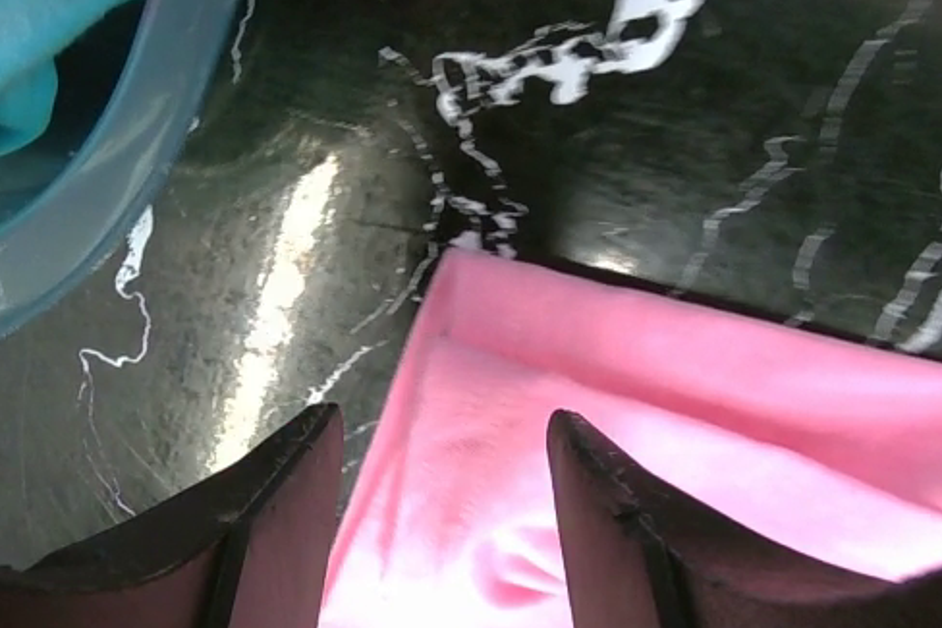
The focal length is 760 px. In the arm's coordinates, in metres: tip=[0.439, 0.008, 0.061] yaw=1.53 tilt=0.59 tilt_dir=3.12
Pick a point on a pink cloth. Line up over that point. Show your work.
Pink cloth: at (890, 464)
Where the gripper would land: (449, 364)
Gap right in the image ~ 0.112 m
Gap up in the image ~ -0.022 m
Image right, in the arm's axes = (cos(yaw), sin(yaw)) = (cos(1.53), sin(1.53)) = (0.041, 0.999)
Image up, in the arm's axes = (-sin(yaw), cos(yaw)) = (-0.999, 0.041)
Move = gap right * image right + gap up * image up = 0.112 * (0.041, 0.999) + (-0.022) * (-0.999, 0.041) = (0.027, 0.111) m
Goal = tip + move = (0.439, 0.008) + (0.027, 0.111) = (0.466, 0.119) m
Length of the move = sqrt(0.027**2 + 0.111**2) = 0.114 m
Lined up before moving (within 0.02 m)? 0.114 >= 0.02, so no
